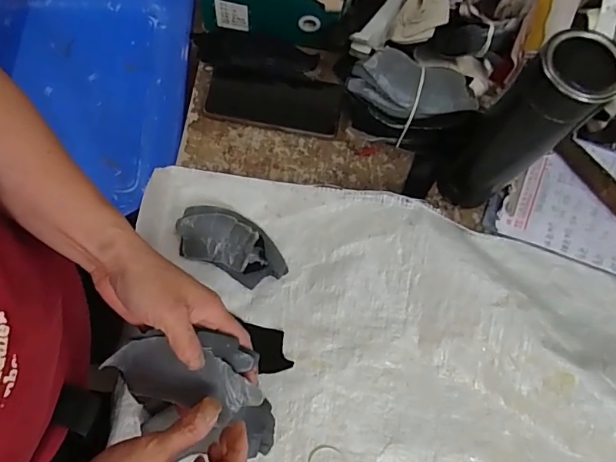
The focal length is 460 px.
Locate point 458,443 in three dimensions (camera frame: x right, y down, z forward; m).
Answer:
(0.149, 0.212, 0.473)

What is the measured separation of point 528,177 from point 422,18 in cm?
23.2

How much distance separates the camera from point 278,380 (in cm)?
47.2

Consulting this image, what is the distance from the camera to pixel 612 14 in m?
0.503

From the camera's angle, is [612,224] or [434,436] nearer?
[434,436]

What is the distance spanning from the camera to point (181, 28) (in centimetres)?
89.1

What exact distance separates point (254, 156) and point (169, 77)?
0.395 meters

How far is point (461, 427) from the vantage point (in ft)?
1.574

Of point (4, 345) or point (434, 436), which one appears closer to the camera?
point (4, 345)

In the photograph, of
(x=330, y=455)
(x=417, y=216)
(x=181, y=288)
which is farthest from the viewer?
(x=417, y=216)

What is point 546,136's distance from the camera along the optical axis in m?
0.416

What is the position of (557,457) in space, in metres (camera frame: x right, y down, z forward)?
(0.247, 0.226, 0.478)

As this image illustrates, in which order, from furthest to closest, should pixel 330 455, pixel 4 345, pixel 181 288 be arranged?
pixel 330 455 → pixel 181 288 → pixel 4 345

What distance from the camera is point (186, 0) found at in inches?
33.79

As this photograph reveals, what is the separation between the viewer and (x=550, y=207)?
21.80 inches

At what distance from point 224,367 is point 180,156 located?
0.945 ft

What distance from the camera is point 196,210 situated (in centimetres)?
50.1

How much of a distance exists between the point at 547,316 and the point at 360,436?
0.231 meters

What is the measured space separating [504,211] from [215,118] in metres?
0.357

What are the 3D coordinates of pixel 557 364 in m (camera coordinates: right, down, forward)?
(0.244, 0.131, 0.472)

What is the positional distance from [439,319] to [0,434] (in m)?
0.395

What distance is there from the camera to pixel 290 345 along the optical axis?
48.2 cm

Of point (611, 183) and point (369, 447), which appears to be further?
point (611, 183)
